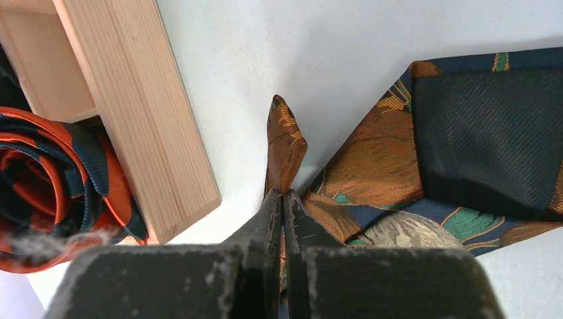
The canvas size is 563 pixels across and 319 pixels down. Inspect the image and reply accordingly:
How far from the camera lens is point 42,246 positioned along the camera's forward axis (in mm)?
122

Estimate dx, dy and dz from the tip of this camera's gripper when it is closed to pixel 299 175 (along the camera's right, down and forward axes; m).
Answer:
(0.010, -0.009, 0.010)

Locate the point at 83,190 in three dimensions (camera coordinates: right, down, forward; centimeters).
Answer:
(-8.8, 1.3, 12.4)

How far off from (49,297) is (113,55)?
590 mm

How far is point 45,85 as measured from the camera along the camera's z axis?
0.591 ft

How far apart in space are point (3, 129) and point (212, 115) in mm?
96

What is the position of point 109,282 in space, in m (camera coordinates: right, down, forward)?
(-0.020, 0.014, 0.032)

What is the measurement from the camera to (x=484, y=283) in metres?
0.03

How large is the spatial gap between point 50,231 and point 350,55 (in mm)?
158

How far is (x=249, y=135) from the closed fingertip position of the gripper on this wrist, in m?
0.04

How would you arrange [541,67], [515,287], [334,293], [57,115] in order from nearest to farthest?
[334,293], [541,67], [515,287], [57,115]

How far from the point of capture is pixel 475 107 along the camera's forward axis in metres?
0.10

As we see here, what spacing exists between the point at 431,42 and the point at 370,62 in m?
0.02

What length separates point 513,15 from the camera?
3.78 inches

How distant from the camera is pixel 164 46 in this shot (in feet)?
0.56

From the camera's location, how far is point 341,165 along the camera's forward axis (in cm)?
13.7

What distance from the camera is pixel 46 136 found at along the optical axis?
126 mm

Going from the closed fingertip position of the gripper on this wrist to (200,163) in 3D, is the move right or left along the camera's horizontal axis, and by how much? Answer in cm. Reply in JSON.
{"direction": "left", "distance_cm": 5.3}

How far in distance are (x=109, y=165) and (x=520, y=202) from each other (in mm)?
175

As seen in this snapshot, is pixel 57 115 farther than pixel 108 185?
Yes

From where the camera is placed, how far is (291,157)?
0.420 ft

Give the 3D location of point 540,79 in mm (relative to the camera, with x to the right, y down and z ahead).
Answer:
(85, -27, 94)

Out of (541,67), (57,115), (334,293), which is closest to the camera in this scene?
(334,293)

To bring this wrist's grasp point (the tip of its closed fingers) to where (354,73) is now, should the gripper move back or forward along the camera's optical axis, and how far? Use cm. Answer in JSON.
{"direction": "back", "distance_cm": 2.2}

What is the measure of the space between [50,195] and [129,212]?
0.04m

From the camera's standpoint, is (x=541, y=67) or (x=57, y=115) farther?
(x=57, y=115)
